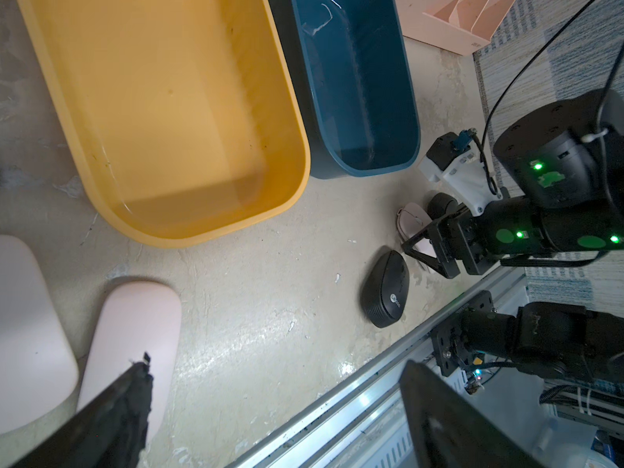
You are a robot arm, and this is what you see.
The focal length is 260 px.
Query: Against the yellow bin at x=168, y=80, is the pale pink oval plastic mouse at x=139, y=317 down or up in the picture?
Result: Down
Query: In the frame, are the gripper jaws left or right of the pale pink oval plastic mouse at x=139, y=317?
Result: Right
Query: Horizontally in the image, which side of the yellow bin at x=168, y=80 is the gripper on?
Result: Right
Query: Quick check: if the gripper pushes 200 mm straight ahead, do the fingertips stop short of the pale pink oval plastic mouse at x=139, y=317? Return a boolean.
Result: False
